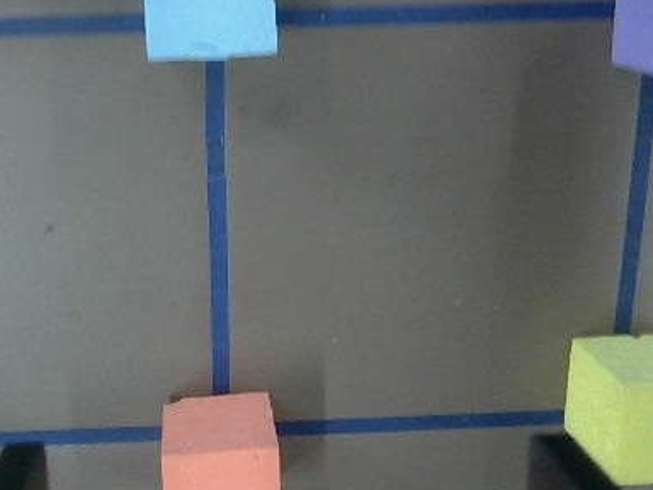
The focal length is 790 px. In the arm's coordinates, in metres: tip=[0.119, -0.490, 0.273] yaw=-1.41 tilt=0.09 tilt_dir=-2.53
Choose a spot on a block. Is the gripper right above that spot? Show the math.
Block: pixel (650, 404)
Going straight down, the gripper lands at: (230, 188)
Offset right in the picture ≈ 0.210 m
Offset up in the picture ≈ -0.109 m
Picture right, in the arm's axes = (cos(yaw), sin(yaw)) = (cos(-1.41), sin(-1.41)) = (0.160, -0.987)
Picture up, in the arm's axes = (-sin(yaw), cos(yaw)) = (0.987, 0.160)
Move = offset right × picture right + offset up × picture up = 0.210 × (0.160, -0.987) + (-0.109) × (0.987, 0.160) = (-0.074, -0.225) m
Goal = tip + move = (0.119, -0.490) + (-0.074, -0.225) = (0.045, -0.715) m
Length of the move = √((-0.074)² + (-0.225)²) = 0.237 m
Lined up (within 0.02 m)? 0.237 ≥ 0.02, so no
